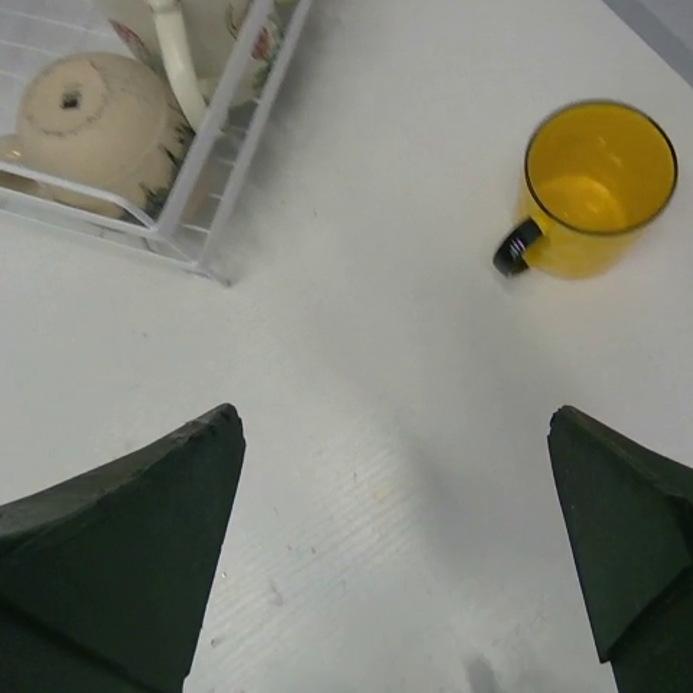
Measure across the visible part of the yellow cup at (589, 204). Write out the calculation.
Actual size ≈ 11.1 cm
Endpoints: (568, 277), (620, 104)
Apparent size = sqrt((620 - 568)^2 + (277 - 104)^2) = 181 px
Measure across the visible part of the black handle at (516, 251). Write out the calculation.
Actual size ≈ 3.7 cm
Endpoints: (500, 272), (538, 227)
Apparent size = sqrt((538 - 500)^2 + (272 - 227)^2) = 59 px
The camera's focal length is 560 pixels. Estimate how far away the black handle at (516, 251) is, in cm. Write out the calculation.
Depth = focal length * actual size / apparent size = 560 * 3.7 / 59 = 35.1 cm
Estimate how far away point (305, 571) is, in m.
0.372
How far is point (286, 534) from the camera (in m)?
0.378
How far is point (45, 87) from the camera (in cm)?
31.3
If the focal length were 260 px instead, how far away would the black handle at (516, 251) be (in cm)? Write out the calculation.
Depth = focal length * actual size / apparent size = 260 * 3.7 / 59 = 16.3 cm
